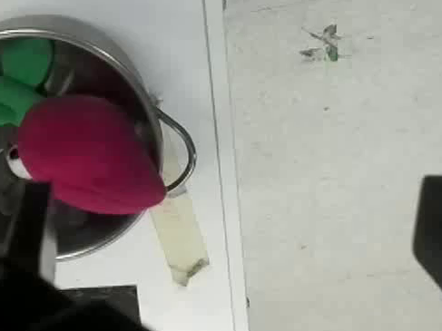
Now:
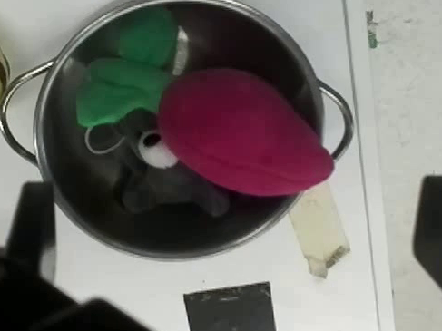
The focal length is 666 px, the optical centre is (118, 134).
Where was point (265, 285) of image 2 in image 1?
[132, 287]
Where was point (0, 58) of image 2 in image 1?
out of view
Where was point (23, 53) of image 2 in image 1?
out of view
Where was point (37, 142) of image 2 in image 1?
out of view
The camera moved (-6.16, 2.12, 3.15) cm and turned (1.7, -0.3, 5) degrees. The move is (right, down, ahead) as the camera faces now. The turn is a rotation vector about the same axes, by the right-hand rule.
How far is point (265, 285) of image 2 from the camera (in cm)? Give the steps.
Same point in image 1: (132, 287)
Lens distortion: small
With the camera's turn undone = (132, 287) rotated by (-1.7, 0.3, -5) degrees = (150, 306)
Parallax in x = 150 − 265 = -115 px
Pixels from centre = 150 − 118 = 32 px
Depth = (focal length × move right − pixels from centre × move ahead) / parallax = (666 × (-6.16) − 32 × 3.15) / (-115) = (-4102.56 − 100.8) / (-115) = -4203.36 / (-115) = 36.6 cm
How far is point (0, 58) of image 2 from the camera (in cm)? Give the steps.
Same point in image 1: out of view, so can't triangulate
Depth by eye ≈ 29.6 cm
